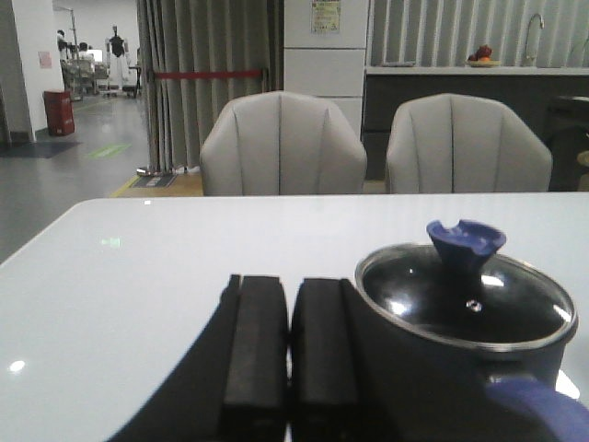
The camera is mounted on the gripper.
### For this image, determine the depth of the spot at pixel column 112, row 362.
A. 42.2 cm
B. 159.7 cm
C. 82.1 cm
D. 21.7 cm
A.

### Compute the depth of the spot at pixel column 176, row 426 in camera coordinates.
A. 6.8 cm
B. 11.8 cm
A.

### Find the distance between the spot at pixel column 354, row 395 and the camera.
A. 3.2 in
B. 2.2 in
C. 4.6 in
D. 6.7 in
A.

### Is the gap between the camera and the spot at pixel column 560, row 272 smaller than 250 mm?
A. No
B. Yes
A.

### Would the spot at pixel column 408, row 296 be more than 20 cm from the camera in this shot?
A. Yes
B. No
A.

